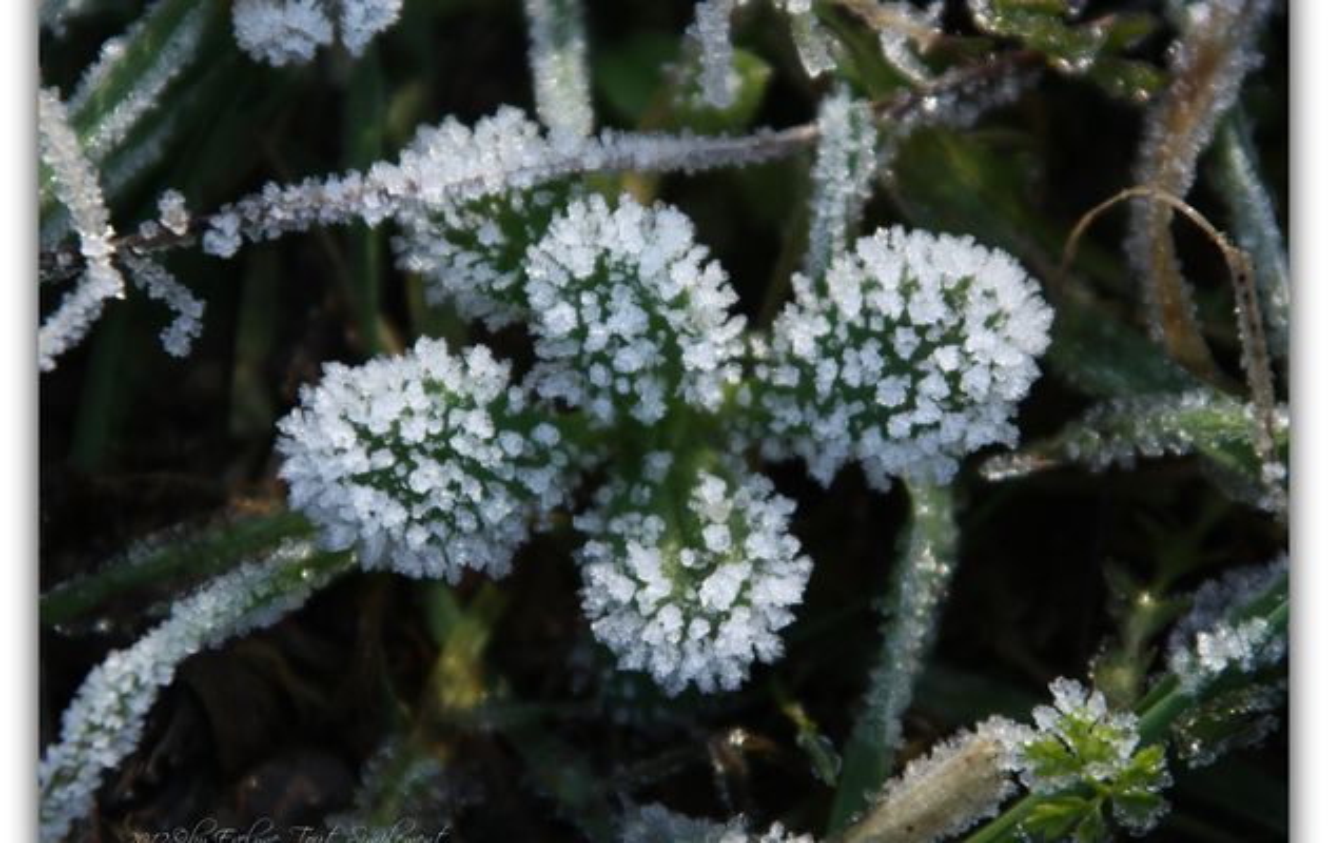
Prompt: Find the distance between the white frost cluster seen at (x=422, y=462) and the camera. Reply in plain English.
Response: The photo places the white frost cluster seen at (x=422, y=462) at a depth of 8.2 centimeters.

